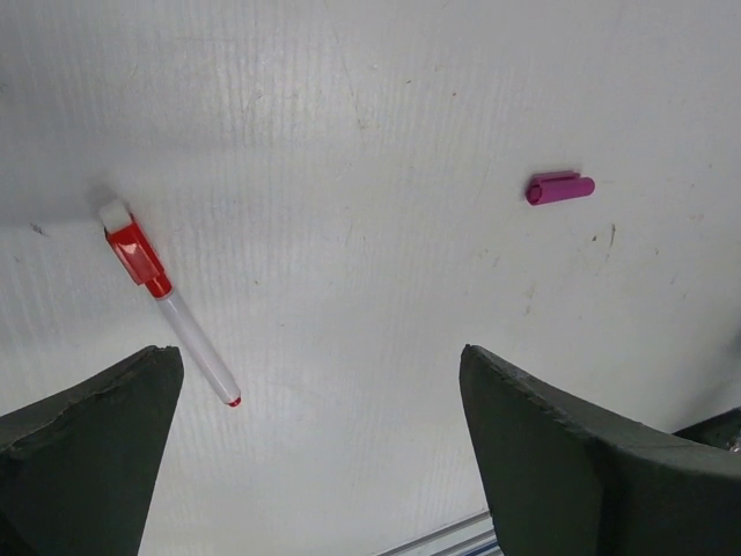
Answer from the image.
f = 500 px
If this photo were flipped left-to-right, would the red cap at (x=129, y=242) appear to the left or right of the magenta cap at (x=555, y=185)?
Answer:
right
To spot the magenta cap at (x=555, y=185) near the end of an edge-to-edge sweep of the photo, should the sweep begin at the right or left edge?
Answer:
left
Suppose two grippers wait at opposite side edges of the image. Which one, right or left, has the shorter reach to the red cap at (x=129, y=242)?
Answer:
left
